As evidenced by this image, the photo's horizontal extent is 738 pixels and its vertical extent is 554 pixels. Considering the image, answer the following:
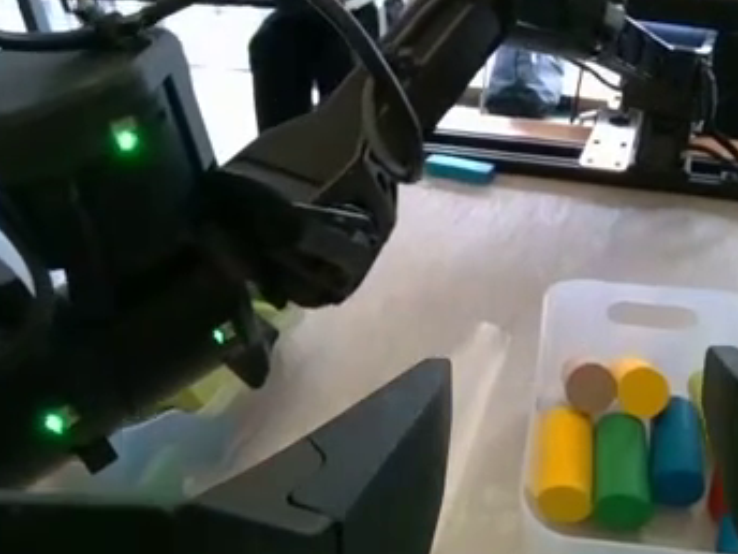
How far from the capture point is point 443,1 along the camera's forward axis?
1.184 feet

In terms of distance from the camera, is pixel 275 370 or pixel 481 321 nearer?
pixel 275 370

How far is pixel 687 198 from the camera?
675mm

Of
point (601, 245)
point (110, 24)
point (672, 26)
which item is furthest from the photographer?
point (672, 26)

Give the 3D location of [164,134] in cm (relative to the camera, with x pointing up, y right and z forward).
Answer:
(4.7, -6.5, 24.0)

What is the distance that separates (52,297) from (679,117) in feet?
1.917

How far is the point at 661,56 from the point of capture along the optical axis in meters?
0.578

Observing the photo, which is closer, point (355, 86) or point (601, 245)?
point (355, 86)

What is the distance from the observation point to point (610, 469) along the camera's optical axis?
358 millimetres

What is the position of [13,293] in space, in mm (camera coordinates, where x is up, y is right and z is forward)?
(-5, -122, 267)

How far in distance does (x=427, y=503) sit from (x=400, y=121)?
25.8 cm

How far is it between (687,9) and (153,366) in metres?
0.903

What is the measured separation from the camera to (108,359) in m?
0.254

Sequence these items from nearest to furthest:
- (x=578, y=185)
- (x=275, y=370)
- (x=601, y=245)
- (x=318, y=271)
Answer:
1. (x=318, y=271)
2. (x=275, y=370)
3. (x=601, y=245)
4. (x=578, y=185)

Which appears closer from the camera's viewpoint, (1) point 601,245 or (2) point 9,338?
(2) point 9,338

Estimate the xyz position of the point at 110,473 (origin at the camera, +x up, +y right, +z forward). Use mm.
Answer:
(-102, -131, 389)

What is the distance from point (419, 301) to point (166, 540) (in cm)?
53.1

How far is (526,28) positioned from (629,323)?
19.2cm

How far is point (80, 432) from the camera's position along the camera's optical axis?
10.05 inches

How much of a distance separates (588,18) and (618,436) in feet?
0.814

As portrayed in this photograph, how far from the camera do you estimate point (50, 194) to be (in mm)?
227

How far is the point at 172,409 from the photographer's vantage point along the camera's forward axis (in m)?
0.416

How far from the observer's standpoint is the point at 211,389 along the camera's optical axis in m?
0.421
